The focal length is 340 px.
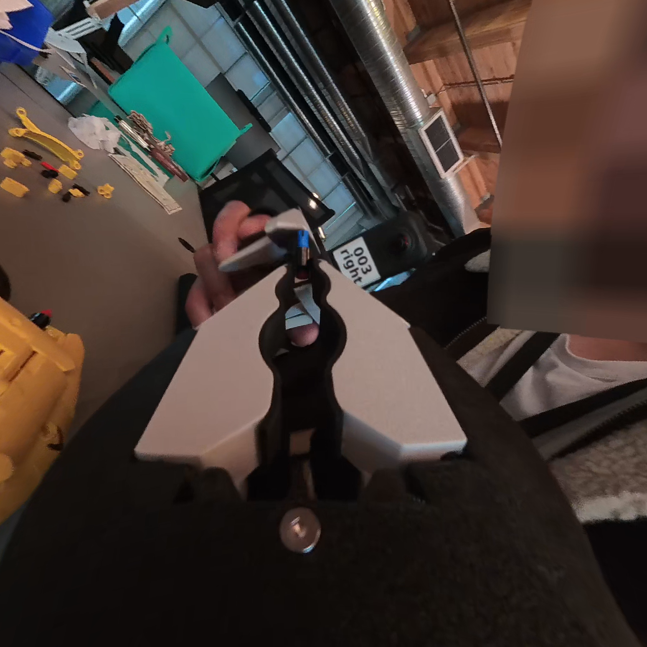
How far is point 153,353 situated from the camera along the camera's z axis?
0.836 feet

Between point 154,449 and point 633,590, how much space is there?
260mm

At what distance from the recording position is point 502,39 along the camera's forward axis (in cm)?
255.3

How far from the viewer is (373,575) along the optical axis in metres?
0.049

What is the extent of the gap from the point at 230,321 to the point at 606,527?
257 millimetres

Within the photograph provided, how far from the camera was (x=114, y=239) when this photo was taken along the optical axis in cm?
33.1

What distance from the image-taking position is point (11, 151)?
0.885 feet

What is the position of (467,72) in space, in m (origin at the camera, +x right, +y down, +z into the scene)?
(1.569, -2.764, 3.552)

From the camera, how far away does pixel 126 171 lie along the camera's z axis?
0.547 m

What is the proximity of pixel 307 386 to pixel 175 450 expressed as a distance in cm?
28.7

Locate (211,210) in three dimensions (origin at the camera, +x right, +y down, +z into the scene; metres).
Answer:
(-0.444, -0.448, 1.264)

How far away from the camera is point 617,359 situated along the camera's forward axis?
28.6 cm

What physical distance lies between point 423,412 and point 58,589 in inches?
2.56

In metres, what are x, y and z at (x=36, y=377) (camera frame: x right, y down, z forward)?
(-0.099, 0.018, 0.112)

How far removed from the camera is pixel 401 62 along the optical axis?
320.8 centimetres

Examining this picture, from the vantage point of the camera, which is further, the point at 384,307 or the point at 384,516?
the point at 384,307

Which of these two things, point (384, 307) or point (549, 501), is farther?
point (384, 307)

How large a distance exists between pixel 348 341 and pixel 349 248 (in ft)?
0.679

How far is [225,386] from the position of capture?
0.078m

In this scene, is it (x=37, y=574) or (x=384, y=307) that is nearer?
(x=37, y=574)

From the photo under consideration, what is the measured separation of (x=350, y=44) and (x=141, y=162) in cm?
494.9
